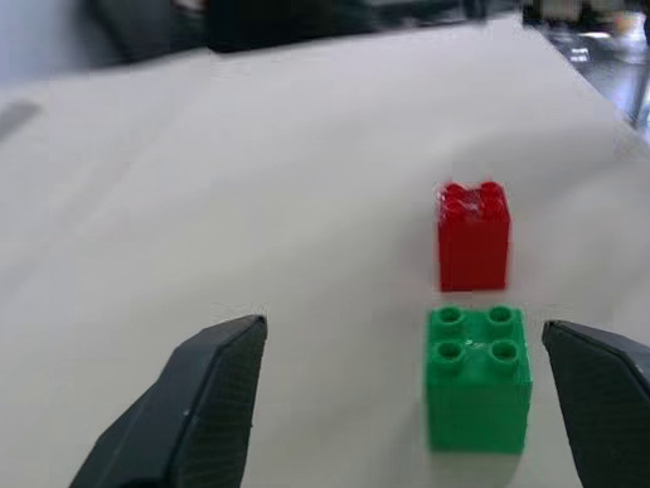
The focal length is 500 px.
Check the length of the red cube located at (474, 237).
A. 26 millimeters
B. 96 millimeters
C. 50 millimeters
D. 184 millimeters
C

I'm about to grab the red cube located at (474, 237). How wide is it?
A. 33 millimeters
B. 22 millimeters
A

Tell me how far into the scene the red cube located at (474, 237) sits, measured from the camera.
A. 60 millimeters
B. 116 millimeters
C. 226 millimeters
C

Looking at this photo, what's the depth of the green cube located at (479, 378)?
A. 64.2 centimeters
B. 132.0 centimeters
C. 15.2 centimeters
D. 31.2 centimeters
C

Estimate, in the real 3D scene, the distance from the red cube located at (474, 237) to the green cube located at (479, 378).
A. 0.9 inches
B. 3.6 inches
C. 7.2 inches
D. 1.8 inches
B

